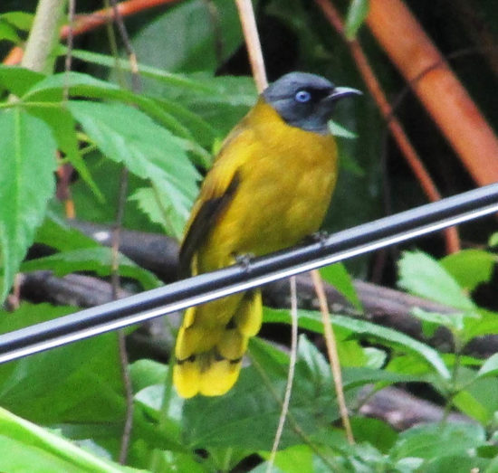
<question>Pick the nearer of the bird near (254, 218) and the thin twig near (288, 377).
(1) the bird
(2) the thin twig</question>
<answer>(2)</answer>
<question>Teleop here, how wide is the bird near (254, 218) so I can set the jaws?
(1) 11 centimetres
(2) 6 centimetres</question>
<answer>(2)</answer>
<question>Actual length of the bird near (254, 218), please.
(1) 18 centimetres
(2) 29 centimetres
(3) 11 centimetres
(4) 7 centimetres</question>
<answer>(1)</answer>
